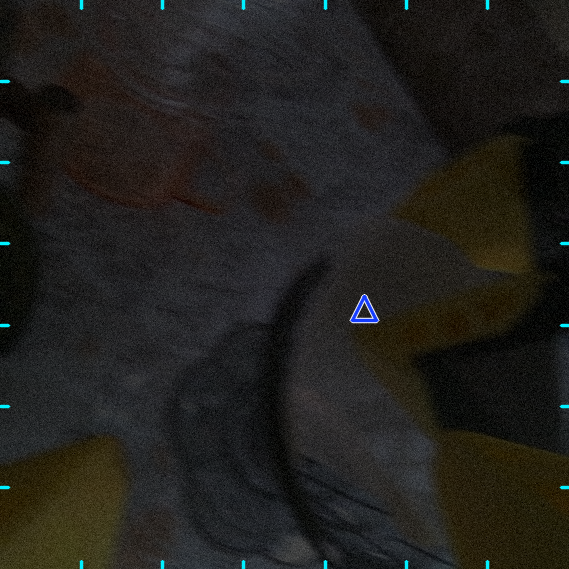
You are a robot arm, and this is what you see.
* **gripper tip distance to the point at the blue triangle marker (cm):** 7.2
